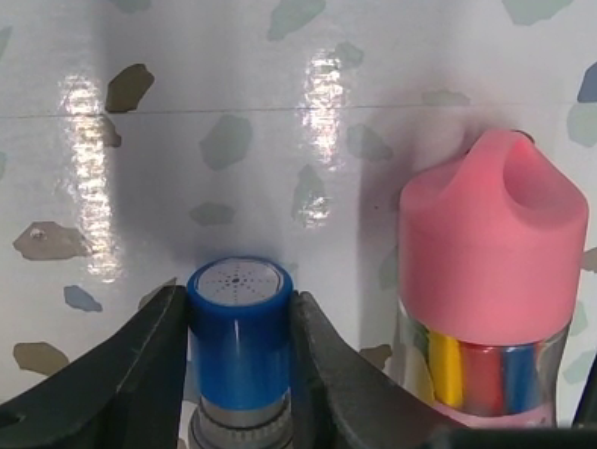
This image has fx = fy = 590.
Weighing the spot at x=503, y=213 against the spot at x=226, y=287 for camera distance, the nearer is the spot at x=503, y=213.
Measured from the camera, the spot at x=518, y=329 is 5.3 inches away.
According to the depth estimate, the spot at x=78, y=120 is 5.4 inches from the camera.
